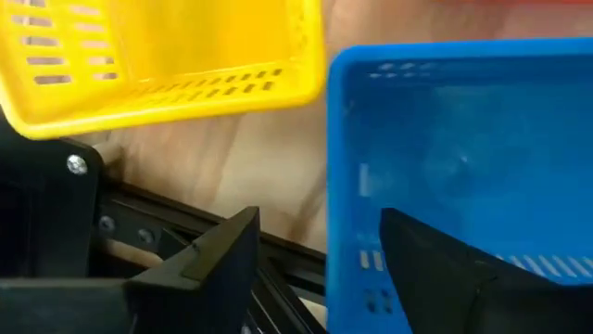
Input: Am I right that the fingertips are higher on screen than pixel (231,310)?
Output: Yes.
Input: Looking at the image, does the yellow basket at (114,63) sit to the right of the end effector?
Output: No.
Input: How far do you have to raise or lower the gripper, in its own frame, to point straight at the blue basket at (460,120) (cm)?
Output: 2.9 cm up.
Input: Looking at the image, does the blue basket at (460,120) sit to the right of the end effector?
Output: Yes.
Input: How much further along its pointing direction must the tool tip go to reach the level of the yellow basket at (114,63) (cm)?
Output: Roughly 5.8 cm.
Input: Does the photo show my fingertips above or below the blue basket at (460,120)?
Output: Below.
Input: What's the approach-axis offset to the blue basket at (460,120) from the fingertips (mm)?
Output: Roughly 44 mm.
